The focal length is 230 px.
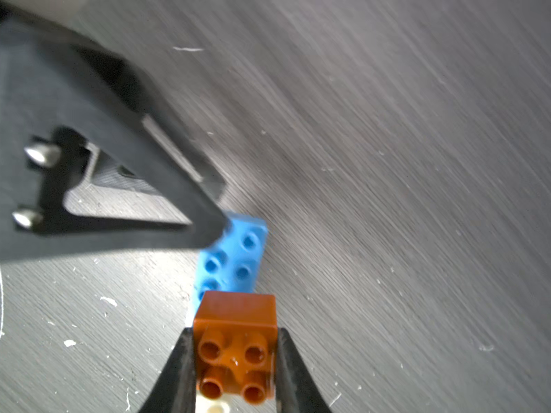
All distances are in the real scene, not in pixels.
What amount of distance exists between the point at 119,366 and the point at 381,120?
0.308 m

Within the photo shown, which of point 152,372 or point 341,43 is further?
point 152,372

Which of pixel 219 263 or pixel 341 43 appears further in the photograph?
pixel 341 43

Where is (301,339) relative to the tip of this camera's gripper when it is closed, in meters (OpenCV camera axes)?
(0.029, 0.059, 0.117)

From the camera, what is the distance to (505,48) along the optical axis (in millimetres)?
191

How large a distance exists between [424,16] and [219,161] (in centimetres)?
18.0

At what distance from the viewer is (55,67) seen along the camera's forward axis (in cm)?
5.5

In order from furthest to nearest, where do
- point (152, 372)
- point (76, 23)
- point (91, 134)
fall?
point (152, 372) → point (76, 23) → point (91, 134)

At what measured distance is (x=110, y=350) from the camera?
200mm

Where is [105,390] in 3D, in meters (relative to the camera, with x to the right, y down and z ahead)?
(-0.166, 0.168, 0.206)

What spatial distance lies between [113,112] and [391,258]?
21.3cm

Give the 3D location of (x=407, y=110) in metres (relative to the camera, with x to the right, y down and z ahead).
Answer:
(0.099, -0.068, 0.192)

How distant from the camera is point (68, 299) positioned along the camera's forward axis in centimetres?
19.1

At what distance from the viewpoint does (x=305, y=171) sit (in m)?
0.192

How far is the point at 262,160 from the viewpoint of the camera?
0.615 feet

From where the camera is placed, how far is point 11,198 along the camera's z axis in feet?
0.194

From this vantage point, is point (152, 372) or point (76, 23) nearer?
point (76, 23)

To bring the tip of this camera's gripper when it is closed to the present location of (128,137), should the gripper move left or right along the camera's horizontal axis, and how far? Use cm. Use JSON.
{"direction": "left", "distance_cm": 3.8}

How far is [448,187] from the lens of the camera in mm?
202

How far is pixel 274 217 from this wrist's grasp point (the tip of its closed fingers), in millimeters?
109

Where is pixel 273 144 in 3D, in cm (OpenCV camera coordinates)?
(-0.3, -4.6, 18.7)

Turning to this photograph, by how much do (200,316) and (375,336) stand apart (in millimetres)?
187

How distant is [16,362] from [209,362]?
27.8 cm

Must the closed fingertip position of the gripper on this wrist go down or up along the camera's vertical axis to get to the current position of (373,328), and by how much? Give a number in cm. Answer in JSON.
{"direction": "down", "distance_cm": 4.8}

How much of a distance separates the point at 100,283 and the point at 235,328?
18.1 centimetres

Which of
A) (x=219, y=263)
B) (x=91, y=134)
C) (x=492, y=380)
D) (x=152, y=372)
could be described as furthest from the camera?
(x=492, y=380)

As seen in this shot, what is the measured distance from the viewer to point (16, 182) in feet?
0.191
